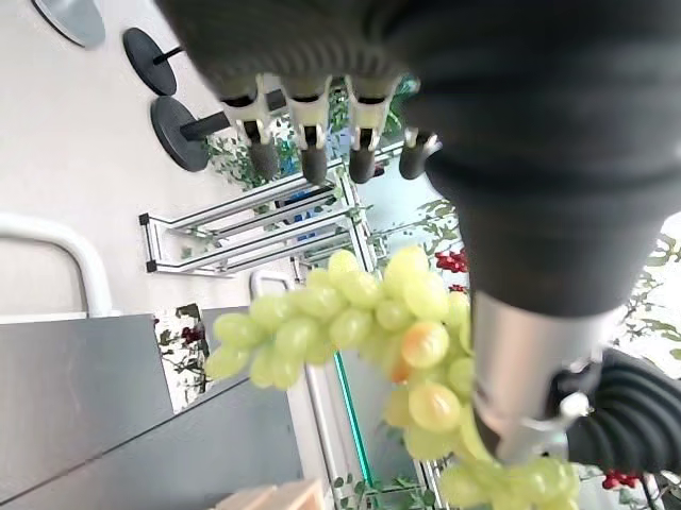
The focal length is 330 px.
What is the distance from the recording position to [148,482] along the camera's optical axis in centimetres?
35.4

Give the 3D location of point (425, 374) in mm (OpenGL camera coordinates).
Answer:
(36, -46, -154)

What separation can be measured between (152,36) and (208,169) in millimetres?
594

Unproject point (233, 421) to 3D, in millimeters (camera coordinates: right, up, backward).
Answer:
(-176, -227, -515)

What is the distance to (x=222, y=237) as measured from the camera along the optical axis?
1250 mm

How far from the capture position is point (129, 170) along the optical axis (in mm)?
1010

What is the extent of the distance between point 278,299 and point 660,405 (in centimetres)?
19.0

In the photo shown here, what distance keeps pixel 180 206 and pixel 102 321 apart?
91.8 centimetres

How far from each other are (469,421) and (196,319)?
467 millimetres

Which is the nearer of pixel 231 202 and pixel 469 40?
pixel 469 40

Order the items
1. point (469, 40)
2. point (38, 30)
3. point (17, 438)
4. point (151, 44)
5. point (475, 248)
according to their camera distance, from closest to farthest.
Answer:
point (469, 40) < point (475, 248) < point (17, 438) < point (38, 30) < point (151, 44)

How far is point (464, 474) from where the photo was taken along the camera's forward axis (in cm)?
15.9

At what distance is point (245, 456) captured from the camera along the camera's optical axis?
0.515m

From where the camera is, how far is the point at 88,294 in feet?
2.367

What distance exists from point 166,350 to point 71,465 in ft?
0.530

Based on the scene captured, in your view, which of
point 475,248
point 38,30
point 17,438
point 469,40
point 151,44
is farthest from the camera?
point 151,44

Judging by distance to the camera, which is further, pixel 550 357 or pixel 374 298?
pixel 374 298

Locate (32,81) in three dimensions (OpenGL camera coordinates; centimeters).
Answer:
(-77.6, 47.7, -80.9)

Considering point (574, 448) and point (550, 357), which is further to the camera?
point (574, 448)

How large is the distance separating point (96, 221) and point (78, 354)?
0.667 meters

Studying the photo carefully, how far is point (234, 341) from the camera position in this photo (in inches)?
7.46

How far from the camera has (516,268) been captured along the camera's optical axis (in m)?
0.066

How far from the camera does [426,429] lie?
15.2 centimetres
